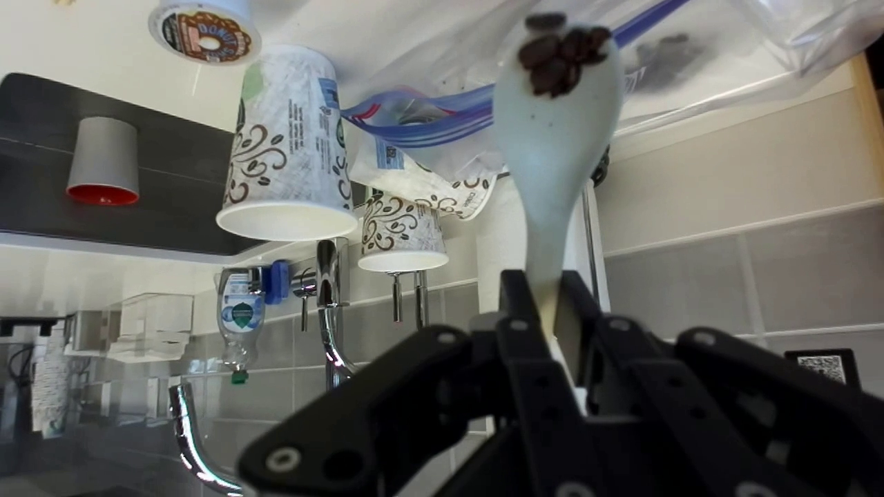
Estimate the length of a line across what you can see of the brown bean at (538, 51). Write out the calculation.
True size ~ 1.1 cm
Edges: (519, 60), (559, 42)
Size in pixels = sqrt((559 - 519)**2 + (60 - 42)**2) = 44 px
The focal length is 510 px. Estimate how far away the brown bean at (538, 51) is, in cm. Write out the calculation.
Depth = focal length * true size / size in pixels = 510 * 1.1 / 44 = 12.8 cm
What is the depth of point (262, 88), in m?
0.327
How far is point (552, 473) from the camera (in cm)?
7.2
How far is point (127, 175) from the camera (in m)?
0.776
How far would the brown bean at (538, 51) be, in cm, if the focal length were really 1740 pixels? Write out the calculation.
Depth = focal length * true size / size in pixels = 1740 * 1.1 / 44 = 43.5 cm
